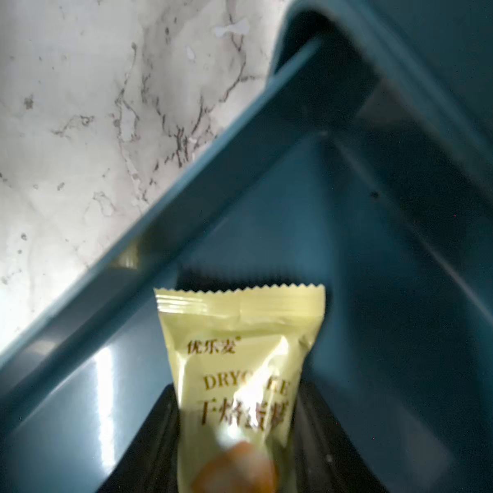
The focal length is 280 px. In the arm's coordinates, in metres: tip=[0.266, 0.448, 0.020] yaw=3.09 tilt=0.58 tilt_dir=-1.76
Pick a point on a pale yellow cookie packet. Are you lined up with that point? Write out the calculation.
Pale yellow cookie packet: at (238, 337)
Going straight down, the gripper lands at: (232, 402)
Offset right in the image ≈ 0.001 m
Offset up in the image ≈ 0.023 m
Image right, in the arm's axes = (cos(yaw), sin(yaw)) = (cos(3.09), sin(3.09)) = (-0.999, 0.052)
Image up, in the arm's axes = (-sin(yaw), cos(yaw)) = (-0.052, -0.999)
Move = offset right × image right + offset up × image up = 0.001 × (-0.999, 0.052) + 0.023 × (-0.052, -0.999) = (-0.002, -0.023) m
New position = tip + move = (0.266, 0.448) + (-0.002, -0.023) = (0.264, 0.425) m
Length of the move = √((-0.002)² + (-0.023)²) = 0.023 m
Lined up (within 0.02 m)? 0.023 ≥ 0.02, so no
